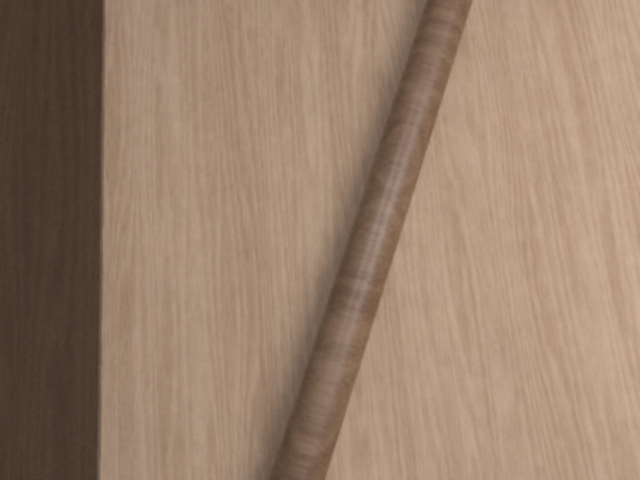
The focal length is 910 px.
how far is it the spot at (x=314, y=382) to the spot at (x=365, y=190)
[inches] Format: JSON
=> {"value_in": 4}
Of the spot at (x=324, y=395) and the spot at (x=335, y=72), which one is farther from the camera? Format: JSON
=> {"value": "spot at (x=335, y=72)"}
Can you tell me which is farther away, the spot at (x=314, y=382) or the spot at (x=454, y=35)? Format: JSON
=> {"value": "spot at (x=454, y=35)"}
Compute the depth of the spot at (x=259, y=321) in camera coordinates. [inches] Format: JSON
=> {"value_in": 18}
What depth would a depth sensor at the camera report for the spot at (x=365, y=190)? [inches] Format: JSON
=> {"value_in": 18}
